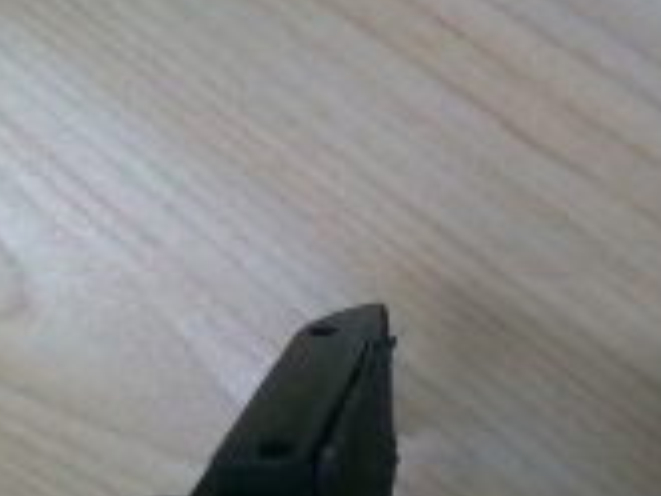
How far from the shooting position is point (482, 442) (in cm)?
11.4

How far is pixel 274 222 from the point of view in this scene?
4.67 inches

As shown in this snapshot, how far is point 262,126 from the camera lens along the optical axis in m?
0.118

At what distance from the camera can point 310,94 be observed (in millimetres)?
117

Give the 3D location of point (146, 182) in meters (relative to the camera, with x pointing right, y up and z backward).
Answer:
(-0.023, 0.008, -0.122)

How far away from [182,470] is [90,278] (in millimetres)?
28

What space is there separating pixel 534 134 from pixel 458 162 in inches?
0.41

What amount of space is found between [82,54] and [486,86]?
5.2 cm

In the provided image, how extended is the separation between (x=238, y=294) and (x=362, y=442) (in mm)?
45

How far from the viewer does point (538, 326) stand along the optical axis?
11.2cm

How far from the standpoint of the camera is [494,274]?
113mm

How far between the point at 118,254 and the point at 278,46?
0.114 ft

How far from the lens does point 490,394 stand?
11.4cm

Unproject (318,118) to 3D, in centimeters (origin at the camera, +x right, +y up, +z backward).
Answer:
(-0.1, 1.7, -11.7)

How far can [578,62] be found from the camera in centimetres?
10.9

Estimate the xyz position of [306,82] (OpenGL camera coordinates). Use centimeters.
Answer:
(-0.2, 2.1, -11.7)

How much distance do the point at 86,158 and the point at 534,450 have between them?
0.231 feet

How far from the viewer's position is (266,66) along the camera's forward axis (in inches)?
4.63
